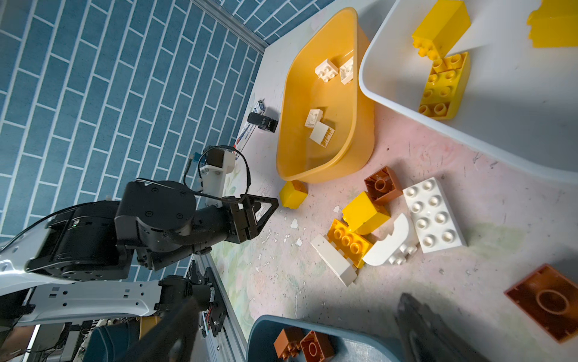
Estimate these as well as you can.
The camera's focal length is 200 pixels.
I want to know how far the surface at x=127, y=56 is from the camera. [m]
~0.595 meters

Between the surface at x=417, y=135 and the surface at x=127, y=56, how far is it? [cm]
~78.6 centimeters

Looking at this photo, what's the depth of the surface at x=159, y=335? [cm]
~6.8 centimeters

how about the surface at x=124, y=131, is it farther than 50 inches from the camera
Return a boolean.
False

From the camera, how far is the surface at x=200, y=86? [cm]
~71.4 centimeters

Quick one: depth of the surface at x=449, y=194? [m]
~0.204 meters

